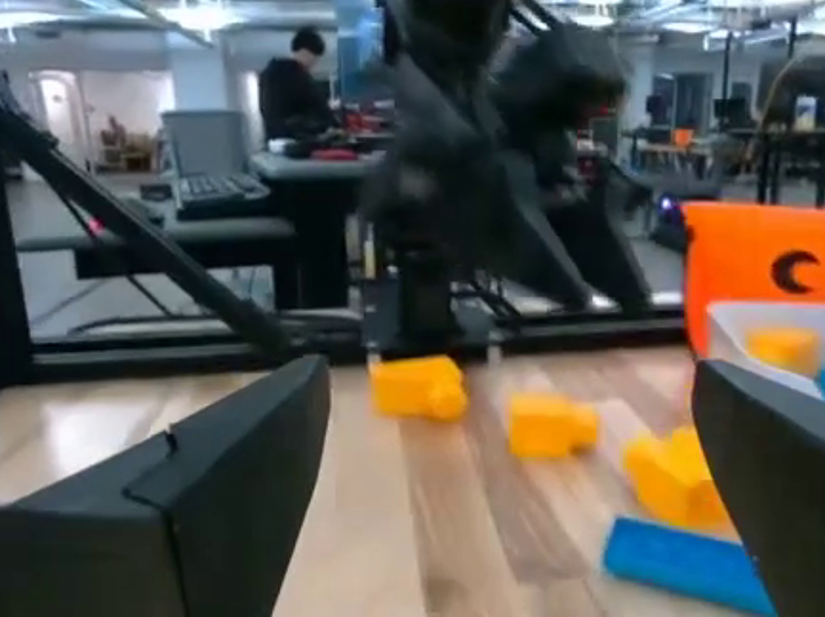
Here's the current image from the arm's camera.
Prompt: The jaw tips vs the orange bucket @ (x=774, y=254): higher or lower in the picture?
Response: In the picture, the jaw tips appear lower than the orange bucket @ (x=774, y=254).

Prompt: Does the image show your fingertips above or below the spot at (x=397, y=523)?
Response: The fingertips appear above the spot at (x=397, y=523) in the image.

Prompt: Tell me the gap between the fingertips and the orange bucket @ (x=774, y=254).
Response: My estimate: 0.410 m.

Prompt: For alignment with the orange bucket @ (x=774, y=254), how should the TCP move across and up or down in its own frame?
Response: Shift 0.220 m to the right and 0.087 m down.

